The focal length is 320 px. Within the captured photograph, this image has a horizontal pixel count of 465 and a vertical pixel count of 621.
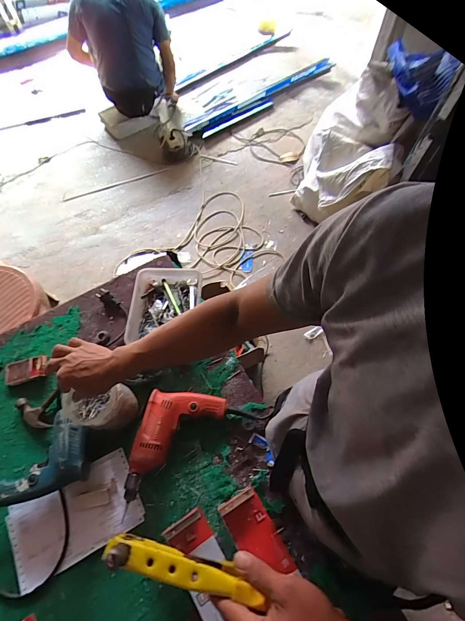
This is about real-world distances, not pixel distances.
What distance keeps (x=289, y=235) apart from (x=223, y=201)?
16.73 inches

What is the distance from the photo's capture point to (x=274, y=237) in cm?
174.8

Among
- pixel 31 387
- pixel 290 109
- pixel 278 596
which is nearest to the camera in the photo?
pixel 278 596

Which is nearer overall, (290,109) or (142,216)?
(142,216)

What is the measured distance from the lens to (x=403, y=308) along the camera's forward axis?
238 millimetres

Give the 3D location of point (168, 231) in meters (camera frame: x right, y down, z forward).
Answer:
(-0.347, -0.429, 1.757)

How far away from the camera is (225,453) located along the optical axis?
0.684 m

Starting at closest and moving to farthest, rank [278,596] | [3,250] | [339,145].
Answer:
[278,596] → [339,145] → [3,250]

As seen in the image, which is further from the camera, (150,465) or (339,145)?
(339,145)

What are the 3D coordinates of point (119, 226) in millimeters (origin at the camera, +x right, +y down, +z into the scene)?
(-619, -459, 1769)

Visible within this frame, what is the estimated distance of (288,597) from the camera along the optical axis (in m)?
0.319

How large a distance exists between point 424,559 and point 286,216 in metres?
1.735

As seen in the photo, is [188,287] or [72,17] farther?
[72,17]

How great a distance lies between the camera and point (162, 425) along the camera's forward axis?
658 millimetres

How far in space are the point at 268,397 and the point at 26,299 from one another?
98.0cm

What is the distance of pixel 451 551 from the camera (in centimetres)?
22.6

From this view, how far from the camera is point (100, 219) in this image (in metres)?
1.794

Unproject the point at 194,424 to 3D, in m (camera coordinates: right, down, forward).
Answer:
(-0.083, 0.245, 0.699)

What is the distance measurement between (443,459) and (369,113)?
167.8cm

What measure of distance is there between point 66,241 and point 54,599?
1552mm

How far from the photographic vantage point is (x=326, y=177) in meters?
1.500

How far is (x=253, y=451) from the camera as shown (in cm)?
68.9

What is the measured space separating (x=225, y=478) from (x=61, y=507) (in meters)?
0.327
